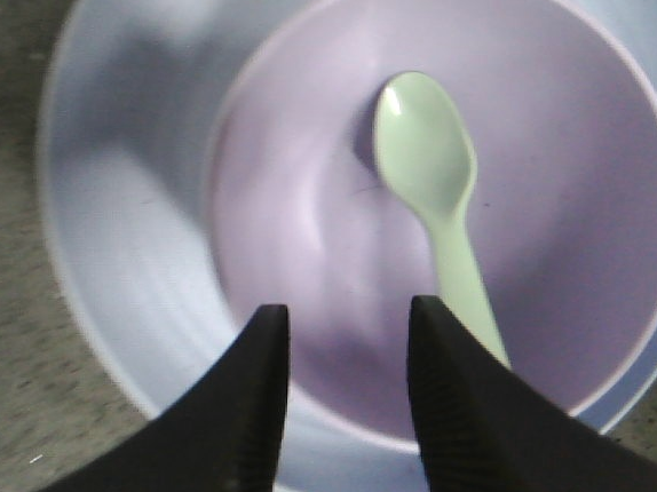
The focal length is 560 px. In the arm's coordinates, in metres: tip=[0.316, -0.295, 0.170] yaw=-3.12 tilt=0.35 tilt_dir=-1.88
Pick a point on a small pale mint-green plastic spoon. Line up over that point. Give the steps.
Small pale mint-green plastic spoon: at (424, 148)
Where the gripper would land: (317, 269)
Offset right in the image: about 0.036 m
Offset up in the image: about 0.042 m
Image right, in the arm's axes = (cos(yaw), sin(yaw)) = (cos(-3.12), sin(-3.12)) = (-1.000, -0.022)
Image up, in the arm's axes = (-sin(yaw), cos(yaw)) = (0.022, -1.000)
Move = offset right * image right + offset up * image up = 0.036 * (-1.000, -0.022) + 0.042 * (0.022, -1.000) = (-0.035, -0.043) m
New position = tip + move = (0.316, -0.295) + (-0.035, -0.043) = (0.281, -0.338) m
Distance to move = sqrt((-0.035)^2 + (-0.043)^2) = 0.055 m
Lined up before the move (within 0.02 m)? 0.055 >= 0.02, so no
